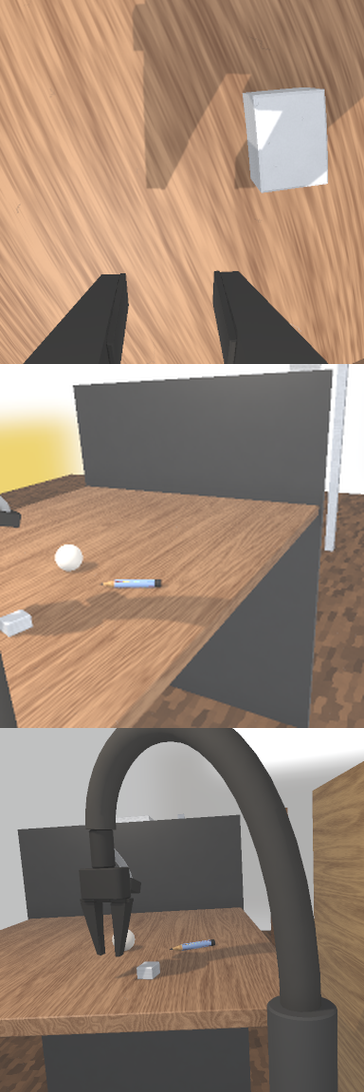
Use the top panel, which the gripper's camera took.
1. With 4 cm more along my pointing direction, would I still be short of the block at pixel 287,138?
No
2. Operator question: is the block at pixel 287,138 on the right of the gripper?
Yes
